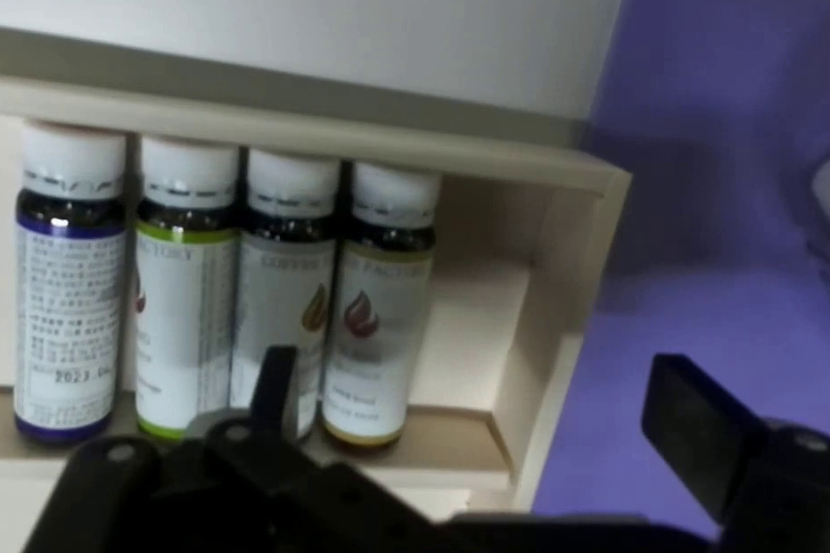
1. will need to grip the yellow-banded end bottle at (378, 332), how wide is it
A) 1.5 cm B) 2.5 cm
B
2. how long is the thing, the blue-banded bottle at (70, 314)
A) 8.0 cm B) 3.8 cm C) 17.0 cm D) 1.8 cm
A
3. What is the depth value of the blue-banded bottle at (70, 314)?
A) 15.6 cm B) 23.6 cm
A
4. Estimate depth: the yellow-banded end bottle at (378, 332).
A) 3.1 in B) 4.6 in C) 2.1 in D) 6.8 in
D
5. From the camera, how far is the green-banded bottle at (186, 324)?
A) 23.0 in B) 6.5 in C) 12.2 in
B
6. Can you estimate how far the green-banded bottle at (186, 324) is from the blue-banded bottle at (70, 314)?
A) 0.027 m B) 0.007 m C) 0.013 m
A
